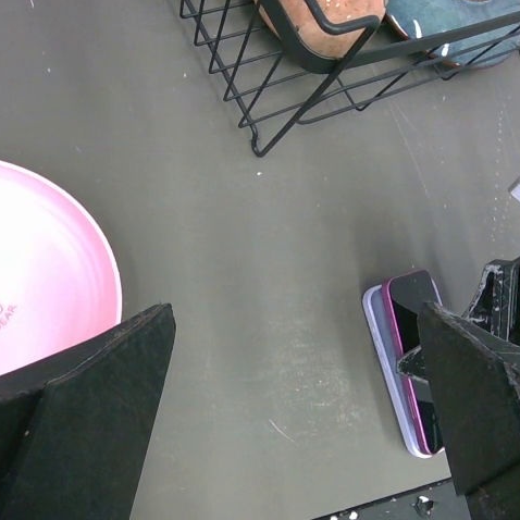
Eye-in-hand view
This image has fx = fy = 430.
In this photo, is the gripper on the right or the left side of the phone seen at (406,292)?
left

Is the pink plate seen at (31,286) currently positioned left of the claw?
Yes.

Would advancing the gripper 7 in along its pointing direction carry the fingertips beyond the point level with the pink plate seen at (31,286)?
Yes.

